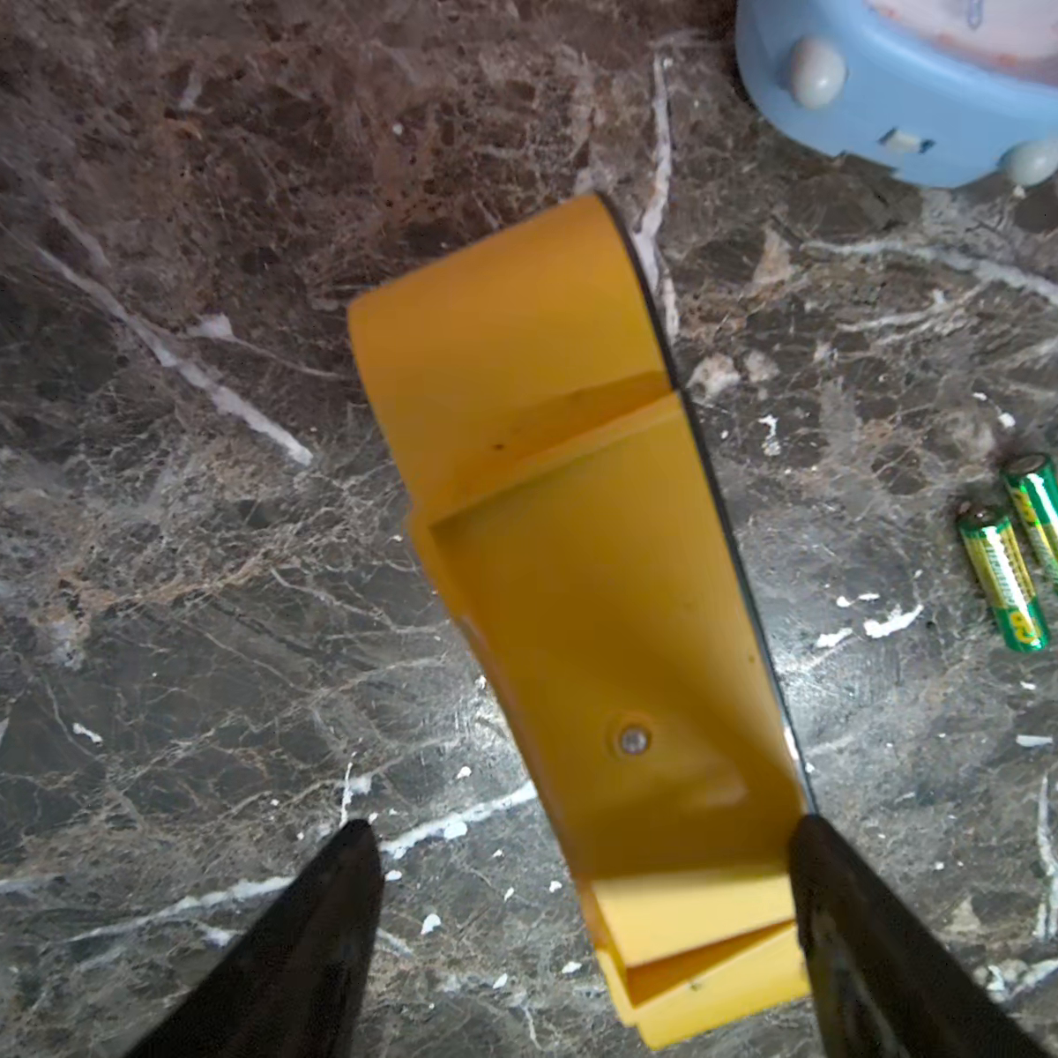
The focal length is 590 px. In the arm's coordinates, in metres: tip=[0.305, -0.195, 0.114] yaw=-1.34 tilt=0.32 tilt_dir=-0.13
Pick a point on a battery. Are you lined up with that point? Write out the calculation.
Battery: at (984, 523)
Going straight down, the gripper lands at: (578, 849)
Gap right in the image ≈ 0.141 m
Gap up in the image ≈ 0.030 m
Image right, in the arm's axes = (cos(yaw), sin(yaw)) = (cos(-1.34), sin(-1.34)) = (0.229, -0.973)
Image up, in the arm's axes = (-sin(yaw), cos(yaw)) = (0.973, 0.229)
Move = gap right × image right + gap up × image up = 0.141 × (0.229, -0.973) + 0.030 × (0.973, 0.229) = (0.061, -0.130) m
Goal = tip + move = (0.305, -0.195) + (0.061, -0.130) = (0.366, -0.325) m
Length of the move = √(0.061² + (-0.130)²) = 0.144 m
Lined up (within 0.02 m)? 0.144 ≥ 0.02, so no
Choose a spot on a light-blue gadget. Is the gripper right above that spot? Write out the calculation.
Light-blue gadget: at (884, 90)
Going straight down, the gripper lands at: (578, 849)
Gap right in the image ≈ 0.075 m
Gap up in the image ≈ 0.129 m
Image right, in the arm's axes = (cos(yaw), sin(yaw)) = (cos(-1.34), sin(-1.34)) = (0.229, -0.973)
Image up, in the arm's axes = (-sin(yaw), cos(yaw)) = (0.973, 0.229)
Move = gap right × image right + gap up × image up = 0.075 × (0.229, -0.973) + 0.129 × (0.973, 0.229) = (0.143, -0.043) m
Goal = tip + move = (0.305, -0.195) + (0.143, -0.043) = (0.448, -0.238) m
Length of the move = √(0.143² + (-0.043)²) = 0.149 m
Lined up (within 0.02 m)? 0.149 ≥ 0.02, so no
